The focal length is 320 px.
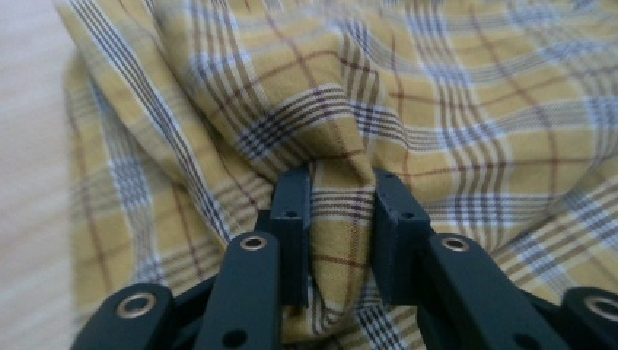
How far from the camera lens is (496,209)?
10.9 centimetres

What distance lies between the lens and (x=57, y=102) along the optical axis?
0.158 meters

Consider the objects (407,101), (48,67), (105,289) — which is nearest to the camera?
(105,289)

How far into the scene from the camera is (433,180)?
0.108 m

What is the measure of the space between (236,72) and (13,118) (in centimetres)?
13.7

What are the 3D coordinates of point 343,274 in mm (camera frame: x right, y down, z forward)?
(9, 26, 84)

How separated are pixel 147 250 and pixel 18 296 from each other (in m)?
0.056

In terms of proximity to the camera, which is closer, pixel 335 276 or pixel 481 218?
pixel 335 276

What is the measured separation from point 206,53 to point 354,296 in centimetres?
8.3

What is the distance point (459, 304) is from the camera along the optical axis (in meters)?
0.055

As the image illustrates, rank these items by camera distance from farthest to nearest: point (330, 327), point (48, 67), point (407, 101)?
point (48, 67)
point (407, 101)
point (330, 327)

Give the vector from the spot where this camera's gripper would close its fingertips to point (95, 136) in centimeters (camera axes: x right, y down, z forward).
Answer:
(-9.8, -2.4, 1.7)

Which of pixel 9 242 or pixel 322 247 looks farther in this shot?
pixel 9 242

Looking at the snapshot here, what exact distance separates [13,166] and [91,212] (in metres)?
0.056

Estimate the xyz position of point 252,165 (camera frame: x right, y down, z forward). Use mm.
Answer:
(-18, -3, 101)

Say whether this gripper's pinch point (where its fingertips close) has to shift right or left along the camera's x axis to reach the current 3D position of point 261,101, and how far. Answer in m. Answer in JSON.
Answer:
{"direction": "left", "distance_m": 0.023}

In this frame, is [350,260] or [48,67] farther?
[48,67]

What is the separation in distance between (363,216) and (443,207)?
0.039 metres

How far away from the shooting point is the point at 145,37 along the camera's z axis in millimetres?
122

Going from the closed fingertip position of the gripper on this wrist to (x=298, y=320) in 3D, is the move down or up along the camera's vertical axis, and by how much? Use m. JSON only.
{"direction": "down", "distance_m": 0.030}

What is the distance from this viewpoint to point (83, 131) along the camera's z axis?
0.455 ft

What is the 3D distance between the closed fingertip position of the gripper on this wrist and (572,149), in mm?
88

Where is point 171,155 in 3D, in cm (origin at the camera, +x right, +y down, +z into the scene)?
(-4.4, -0.6, 10.0)

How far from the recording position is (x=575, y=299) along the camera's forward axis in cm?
5.7

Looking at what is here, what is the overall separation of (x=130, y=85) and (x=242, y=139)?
0.052 m

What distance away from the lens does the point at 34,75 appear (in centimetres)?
17.0

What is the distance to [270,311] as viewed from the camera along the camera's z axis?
0.172 ft
